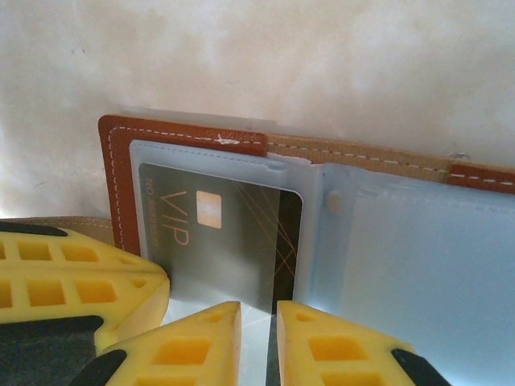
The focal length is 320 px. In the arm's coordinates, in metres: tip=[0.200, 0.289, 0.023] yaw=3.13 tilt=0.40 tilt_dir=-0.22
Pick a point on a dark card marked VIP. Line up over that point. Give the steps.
Dark card marked VIP: at (233, 241)
Spot straight below the gripper: (270, 297)
Gap right in the picture ≈ -0.012 m
Gap up in the picture ≈ 0.018 m
Picture right, in the arm's axes = (cos(yaw), sin(yaw)) = (cos(3.13), sin(3.13)) = (-1.000, 0.012)
Picture up, in the arm's axes = (-sin(yaw), cos(yaw)) = (-0.012, -1.000)
Move = gap right · picture right + gap up · picture up = -0.012 · (-1.000, 0.012) + 0.018 · (-0.012, -1.000) = (0.012, -0.018) m
Target = tip + move = (0.200, 0.289) + (0.012, -0.018) = (0.212, 0.271) m
Length of the move = √(0.012² + (-0.018)²) = 0.022 m
Lined up before moving (within 0.02 m)? 0.022 ≥ 0.02, so no
